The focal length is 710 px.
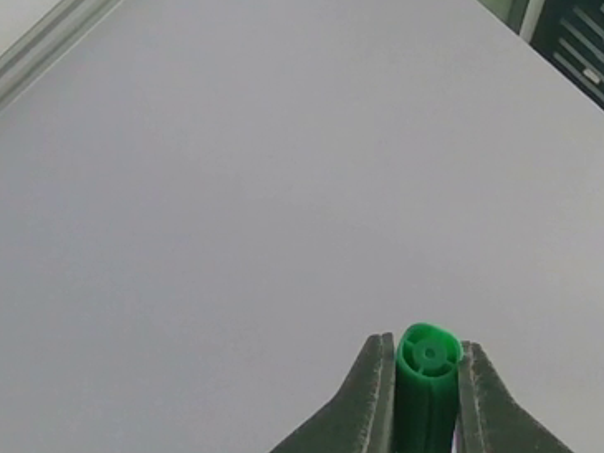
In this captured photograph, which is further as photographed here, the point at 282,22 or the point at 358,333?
the point at 282,22

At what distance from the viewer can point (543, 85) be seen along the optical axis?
2.740 ft

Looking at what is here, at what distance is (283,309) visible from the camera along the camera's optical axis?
835mm

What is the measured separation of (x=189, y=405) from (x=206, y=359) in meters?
0.054

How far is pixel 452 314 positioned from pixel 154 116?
0.427 metres

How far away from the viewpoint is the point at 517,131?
829mm

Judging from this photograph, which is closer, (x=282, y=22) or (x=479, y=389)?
(x=479, y=389)

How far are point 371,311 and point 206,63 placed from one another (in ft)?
1.193

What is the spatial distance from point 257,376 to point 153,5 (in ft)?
1.548

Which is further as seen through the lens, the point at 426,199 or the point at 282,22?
the point at 282,22

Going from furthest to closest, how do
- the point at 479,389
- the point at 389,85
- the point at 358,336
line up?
the point at 389,85 → the point at 358,336 → the point at 479,389

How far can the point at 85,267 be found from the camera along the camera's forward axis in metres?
0.883

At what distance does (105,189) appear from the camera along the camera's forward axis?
899mm

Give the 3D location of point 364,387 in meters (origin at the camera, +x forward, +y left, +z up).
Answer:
(0.113, -0.010, -0.026)

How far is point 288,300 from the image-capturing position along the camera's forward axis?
2.745ft

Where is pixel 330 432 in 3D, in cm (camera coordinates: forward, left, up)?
(9.4, -0.4, -2.7)

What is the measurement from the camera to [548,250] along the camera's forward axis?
2.611 ft

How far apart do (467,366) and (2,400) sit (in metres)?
0.843

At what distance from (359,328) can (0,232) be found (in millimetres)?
433

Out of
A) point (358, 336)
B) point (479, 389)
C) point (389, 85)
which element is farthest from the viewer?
point (389, 85)

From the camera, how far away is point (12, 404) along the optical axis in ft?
2.832

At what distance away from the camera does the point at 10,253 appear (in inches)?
35.45

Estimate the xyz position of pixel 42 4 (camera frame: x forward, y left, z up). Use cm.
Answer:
(91.5, 29.3, 25.7)
